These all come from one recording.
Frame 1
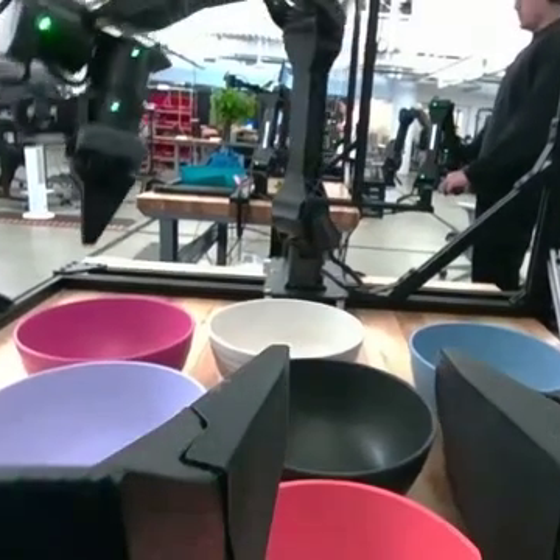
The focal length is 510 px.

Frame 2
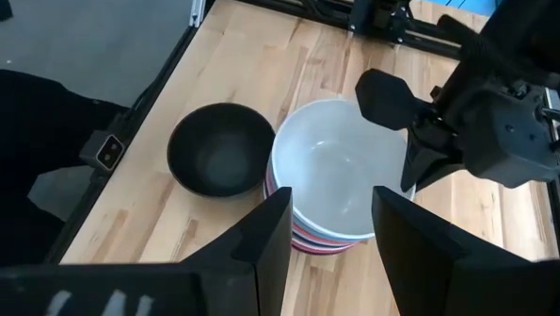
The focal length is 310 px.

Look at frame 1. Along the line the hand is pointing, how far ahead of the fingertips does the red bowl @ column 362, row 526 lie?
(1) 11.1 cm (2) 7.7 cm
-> (1)
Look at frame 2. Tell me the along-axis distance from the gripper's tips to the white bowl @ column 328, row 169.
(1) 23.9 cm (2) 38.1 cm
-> (1)
